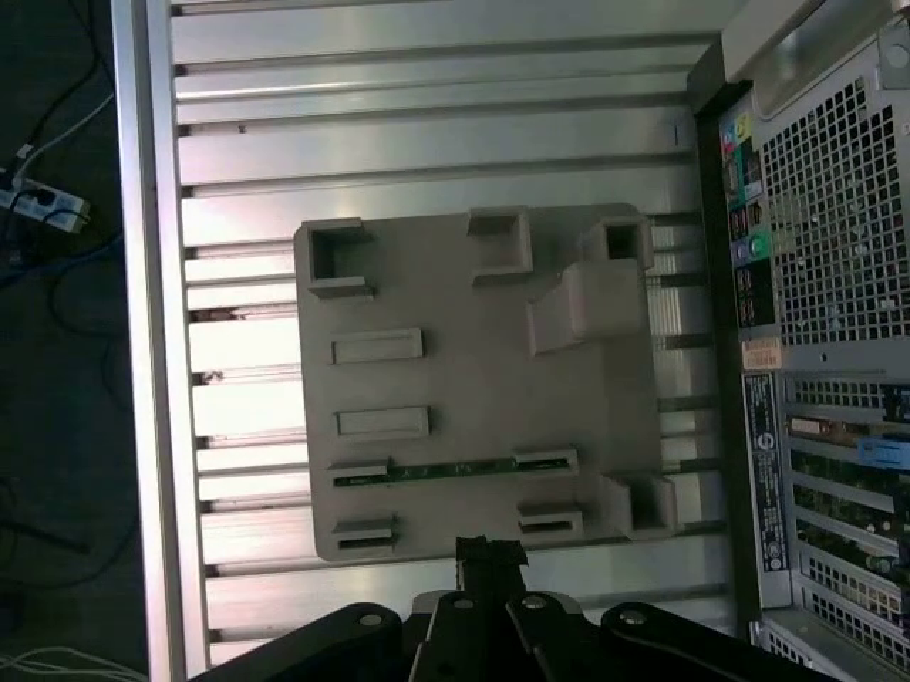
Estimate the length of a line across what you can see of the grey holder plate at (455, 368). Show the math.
True size ~ 21.6 cm
Edges: (304, 394), (655, 368)
Size in pixels = sqrt((655 - 304)**2 + (394 - 368)**2) = 352 px
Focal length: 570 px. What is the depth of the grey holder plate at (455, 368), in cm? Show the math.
Depth = focal length * true size / size in pixels = 570 * 21.6 / 352 = 35.0 cm
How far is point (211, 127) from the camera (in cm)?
36.0
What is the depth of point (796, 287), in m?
0.283
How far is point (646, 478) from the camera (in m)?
0.328
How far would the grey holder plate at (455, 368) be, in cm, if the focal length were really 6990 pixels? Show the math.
Depth = focal length * true size / size in pixels = 6990 * 21.6 / 352 = 428.9 cm
